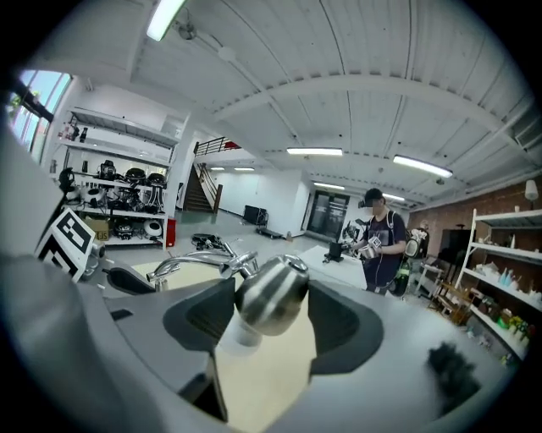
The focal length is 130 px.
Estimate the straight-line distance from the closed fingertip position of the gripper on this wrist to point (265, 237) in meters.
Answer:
4.575

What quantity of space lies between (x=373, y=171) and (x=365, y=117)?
2.283 metres

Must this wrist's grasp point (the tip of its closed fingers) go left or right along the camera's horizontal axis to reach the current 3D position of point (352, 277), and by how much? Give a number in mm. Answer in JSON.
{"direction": "right", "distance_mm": 638}

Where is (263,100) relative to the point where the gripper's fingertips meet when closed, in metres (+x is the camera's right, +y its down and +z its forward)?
(-0.145, -1.877, 1.461)

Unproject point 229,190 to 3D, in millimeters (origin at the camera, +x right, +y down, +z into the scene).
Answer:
(-2075, -1268, 5821)

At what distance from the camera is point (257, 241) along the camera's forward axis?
3930 millimetres

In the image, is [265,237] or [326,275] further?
[265,237]

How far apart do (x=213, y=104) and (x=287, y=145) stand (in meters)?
2.142

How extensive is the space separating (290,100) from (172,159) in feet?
7.767

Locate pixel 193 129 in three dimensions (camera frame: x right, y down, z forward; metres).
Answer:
(-1.644, -1.802, 2.063)

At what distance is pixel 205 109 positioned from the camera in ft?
6.876

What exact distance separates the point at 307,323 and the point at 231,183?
20.180ft

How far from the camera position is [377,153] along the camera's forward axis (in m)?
2.284

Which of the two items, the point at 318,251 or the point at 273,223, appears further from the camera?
the point at 273,223

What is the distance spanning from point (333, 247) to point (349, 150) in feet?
9.088

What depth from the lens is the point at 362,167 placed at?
126.51 inches

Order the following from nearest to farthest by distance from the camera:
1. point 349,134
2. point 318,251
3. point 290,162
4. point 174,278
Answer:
point 174,278 → point 318,251 → point 349,134 → point 290,162

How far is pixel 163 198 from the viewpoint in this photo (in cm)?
163.6

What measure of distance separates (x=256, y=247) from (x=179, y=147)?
115.15 inches

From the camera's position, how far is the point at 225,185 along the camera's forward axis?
19.469 ft

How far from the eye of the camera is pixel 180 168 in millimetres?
2041

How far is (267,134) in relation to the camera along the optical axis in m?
2.980

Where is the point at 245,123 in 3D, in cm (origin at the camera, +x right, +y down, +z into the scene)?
(-67.2, -224.0, 258.5)

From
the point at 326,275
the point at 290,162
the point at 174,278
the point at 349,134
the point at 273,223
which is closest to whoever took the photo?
the point at 174,278

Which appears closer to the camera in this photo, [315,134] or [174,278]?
[174,278]

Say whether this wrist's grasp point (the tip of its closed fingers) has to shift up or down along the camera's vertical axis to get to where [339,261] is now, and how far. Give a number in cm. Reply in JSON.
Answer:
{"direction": "down", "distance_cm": 39.4}

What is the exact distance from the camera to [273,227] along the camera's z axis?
5.101m
